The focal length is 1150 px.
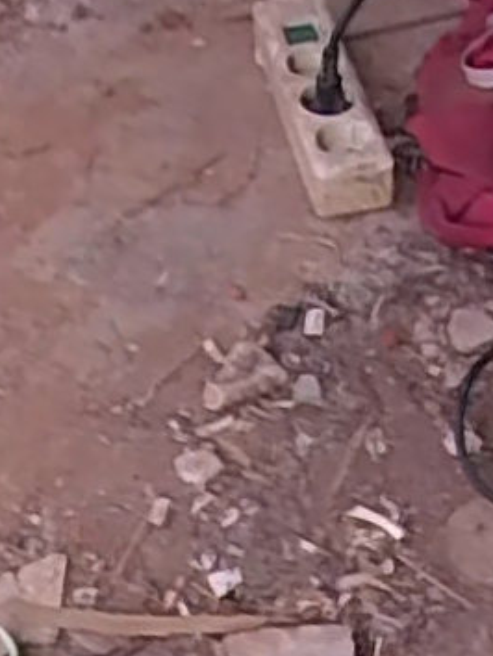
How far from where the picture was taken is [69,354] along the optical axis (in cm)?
72.9

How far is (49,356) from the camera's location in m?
0.730

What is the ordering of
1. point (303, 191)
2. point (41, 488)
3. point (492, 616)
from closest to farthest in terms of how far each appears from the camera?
point (492, 616)
point (41, 488)
point (303, 191)

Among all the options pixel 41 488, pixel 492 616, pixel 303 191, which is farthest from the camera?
pixel 303 191

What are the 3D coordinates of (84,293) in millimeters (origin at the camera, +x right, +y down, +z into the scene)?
(-104, -21, 753)

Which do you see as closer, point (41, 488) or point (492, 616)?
point (492, 616)

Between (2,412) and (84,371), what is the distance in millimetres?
55

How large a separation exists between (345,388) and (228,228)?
153 millimetres

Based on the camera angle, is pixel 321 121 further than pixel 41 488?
Yes

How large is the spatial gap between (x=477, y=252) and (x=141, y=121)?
11.11 inches

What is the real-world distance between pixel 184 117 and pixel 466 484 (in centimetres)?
37.7

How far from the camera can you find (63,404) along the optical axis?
707 mm

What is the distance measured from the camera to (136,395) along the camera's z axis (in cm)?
70.8

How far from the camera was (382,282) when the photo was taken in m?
0.752

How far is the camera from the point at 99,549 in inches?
25.57

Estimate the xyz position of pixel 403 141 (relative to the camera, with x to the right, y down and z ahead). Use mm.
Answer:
(108, -127, 803)

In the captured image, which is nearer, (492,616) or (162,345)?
(492,616)

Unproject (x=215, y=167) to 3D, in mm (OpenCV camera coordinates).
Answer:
(-21, -110, 818)

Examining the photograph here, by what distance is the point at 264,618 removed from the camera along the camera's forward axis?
0.608m

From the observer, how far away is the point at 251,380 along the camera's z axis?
2.293 ft

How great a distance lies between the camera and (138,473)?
67.6 centimetres

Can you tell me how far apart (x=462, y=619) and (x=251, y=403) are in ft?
0.603

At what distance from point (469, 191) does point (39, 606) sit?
1.218 ft
